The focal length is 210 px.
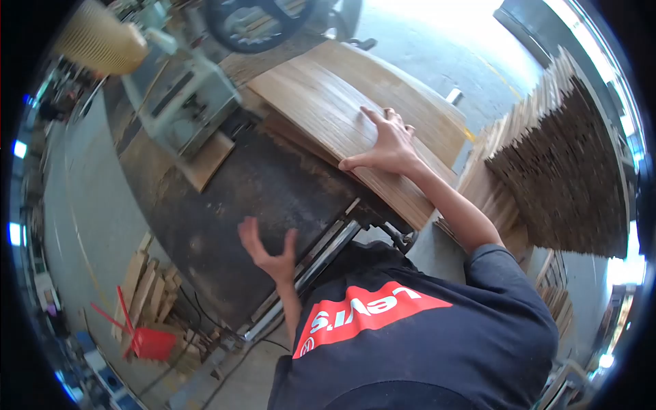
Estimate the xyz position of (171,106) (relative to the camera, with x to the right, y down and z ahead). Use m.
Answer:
(-0.384, -0.245, 0.350)

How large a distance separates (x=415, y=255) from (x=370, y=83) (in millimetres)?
1203

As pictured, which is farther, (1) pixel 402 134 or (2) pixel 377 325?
(1) pixel 402 134

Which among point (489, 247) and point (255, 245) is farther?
point (255, 245)

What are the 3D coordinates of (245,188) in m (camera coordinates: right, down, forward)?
(-0.248, -0.057, 0.564)

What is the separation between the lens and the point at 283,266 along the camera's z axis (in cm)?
44.2

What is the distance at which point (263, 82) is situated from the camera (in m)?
0.418

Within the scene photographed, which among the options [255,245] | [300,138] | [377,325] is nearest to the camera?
[377,325]

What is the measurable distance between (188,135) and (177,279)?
38.41 inches

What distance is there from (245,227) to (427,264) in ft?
4.439

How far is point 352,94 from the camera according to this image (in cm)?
42.7

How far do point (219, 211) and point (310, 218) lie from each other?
0.270 meters

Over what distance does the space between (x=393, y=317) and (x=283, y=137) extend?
0.537 m

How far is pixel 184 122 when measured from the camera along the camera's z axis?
40.5 centimetres

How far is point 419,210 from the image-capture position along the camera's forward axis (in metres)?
0.363

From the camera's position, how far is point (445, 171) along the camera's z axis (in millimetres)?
399

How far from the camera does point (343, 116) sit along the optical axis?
40.6cm

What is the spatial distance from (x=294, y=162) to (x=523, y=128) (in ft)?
3.848

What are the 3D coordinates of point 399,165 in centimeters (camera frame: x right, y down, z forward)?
(10.9, -6.9, 32.3)

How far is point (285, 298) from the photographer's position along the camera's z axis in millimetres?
449

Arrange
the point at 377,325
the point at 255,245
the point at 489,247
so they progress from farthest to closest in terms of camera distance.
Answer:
the point at 255,245
the point at 489,247
the point at 377,325

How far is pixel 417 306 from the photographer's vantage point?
0.223 meters
